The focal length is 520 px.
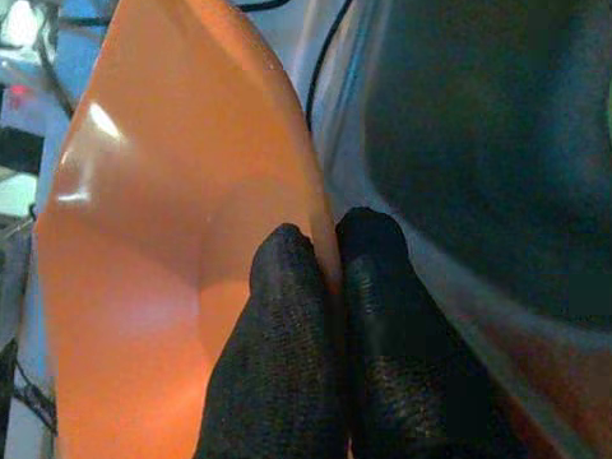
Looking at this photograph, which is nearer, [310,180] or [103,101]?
[310,180]

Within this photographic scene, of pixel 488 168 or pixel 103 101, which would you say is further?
pixel 488 168

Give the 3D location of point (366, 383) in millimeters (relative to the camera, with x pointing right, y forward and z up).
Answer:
(7, 64, -19)

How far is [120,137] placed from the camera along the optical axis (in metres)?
0.200

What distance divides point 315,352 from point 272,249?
24mm

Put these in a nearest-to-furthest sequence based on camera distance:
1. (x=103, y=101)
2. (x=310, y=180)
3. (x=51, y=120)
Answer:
1. (x=310, y=180)
2. (x=103, y=101)
3. (x=51, y=120)

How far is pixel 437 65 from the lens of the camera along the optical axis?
1.209ft

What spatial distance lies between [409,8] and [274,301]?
343mm

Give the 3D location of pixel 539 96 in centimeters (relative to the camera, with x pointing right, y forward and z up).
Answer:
(16.9, 37.5, 9.6)

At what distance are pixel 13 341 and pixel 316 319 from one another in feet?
1.609

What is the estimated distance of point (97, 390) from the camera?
21.9 centimetres

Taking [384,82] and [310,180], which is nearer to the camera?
[310,180]

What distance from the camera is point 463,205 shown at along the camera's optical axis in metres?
0.304

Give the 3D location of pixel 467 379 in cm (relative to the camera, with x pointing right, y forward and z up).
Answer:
(1.9, 6.3, -1.8)

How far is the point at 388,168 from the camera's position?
337mm

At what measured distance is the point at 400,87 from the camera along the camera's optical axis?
0.366 metres

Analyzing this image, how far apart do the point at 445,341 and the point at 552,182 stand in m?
0.317

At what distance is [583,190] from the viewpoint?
0.336 m

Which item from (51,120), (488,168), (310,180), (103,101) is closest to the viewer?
(310,180)

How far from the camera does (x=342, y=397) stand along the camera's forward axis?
63mm

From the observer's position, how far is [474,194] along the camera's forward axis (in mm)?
323

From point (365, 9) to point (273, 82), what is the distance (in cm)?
33.0

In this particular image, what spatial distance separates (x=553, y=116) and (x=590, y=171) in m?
0.052
